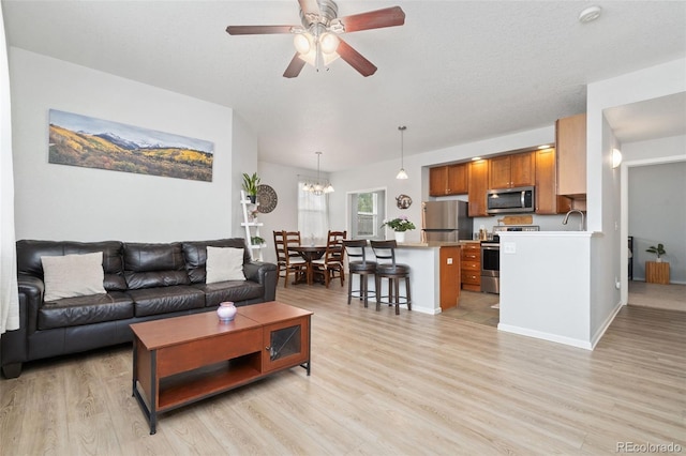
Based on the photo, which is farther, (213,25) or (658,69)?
(658,69)

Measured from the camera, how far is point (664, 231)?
22.3 ft

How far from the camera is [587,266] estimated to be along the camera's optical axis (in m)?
2.87

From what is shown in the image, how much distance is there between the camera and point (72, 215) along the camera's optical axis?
319cm

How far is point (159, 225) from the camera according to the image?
147 inches

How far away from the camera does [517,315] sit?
3.29 m

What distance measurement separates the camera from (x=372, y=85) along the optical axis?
346 cm

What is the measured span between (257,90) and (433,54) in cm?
199

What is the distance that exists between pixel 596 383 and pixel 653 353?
107 centimetres

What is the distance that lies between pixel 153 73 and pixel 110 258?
1.98 m

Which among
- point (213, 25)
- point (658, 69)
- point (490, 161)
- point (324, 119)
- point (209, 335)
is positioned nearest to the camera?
point (209, 335)

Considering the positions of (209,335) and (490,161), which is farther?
(490,161)

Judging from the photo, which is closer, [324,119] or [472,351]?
[472,351]

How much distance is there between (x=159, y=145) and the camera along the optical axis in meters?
3.72

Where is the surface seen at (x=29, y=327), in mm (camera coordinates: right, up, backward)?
(-2228, -704, -2219)

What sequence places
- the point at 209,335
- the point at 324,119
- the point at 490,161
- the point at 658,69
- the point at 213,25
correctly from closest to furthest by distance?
the point at 209,335 → the point at 213,25 → the point at 658,69 → the point at 324,119 → the point at 490,161

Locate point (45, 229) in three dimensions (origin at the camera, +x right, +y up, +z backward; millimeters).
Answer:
(-2908, -16, -3053)

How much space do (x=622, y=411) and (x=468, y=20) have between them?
2.80 m

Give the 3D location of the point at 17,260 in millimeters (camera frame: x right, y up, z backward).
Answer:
(-2751, -276, -2641)

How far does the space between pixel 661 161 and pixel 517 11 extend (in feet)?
12.4

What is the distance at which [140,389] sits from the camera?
1.91 meters

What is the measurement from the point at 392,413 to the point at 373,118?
375cm

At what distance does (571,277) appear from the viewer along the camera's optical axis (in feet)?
9.71
